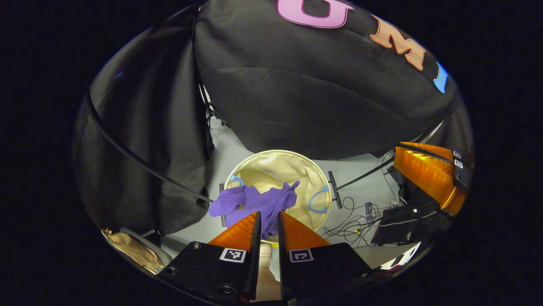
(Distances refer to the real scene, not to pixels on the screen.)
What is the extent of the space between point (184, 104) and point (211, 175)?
461 mm

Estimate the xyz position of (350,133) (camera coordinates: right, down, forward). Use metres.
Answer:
(0.403, -0.122, 0.598)

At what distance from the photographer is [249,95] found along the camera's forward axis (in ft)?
1.675

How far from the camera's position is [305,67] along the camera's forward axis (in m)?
0.389

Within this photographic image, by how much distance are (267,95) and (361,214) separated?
1.176 m

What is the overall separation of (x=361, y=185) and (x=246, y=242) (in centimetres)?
118.6

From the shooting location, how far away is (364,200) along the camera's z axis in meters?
0.887

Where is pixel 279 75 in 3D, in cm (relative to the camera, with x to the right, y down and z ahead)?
(3.2, -33.9, 42.7)

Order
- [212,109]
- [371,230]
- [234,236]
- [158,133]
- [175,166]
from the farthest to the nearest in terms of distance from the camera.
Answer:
[371,230] → [212,109] → [175,166] → [158,133] → [234,236]

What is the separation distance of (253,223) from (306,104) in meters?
0.531

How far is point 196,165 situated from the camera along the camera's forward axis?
565mm

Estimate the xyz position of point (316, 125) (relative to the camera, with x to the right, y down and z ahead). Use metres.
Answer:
(0.213, -0.155, 0.597)

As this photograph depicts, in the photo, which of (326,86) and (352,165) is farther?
(352,165)

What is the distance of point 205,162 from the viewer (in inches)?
23.98

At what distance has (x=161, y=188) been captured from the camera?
42.2cm

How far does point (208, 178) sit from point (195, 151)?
0.237m

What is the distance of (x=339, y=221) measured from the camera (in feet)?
2.719

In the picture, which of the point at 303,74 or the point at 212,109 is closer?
the point at 303,74

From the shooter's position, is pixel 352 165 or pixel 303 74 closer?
pixel 303 74

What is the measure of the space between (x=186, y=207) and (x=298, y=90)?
2.759 feet

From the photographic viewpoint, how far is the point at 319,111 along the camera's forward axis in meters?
0.529

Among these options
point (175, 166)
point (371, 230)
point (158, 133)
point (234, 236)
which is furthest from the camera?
point (371, 230)

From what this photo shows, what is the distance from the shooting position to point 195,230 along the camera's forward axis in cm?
70.2
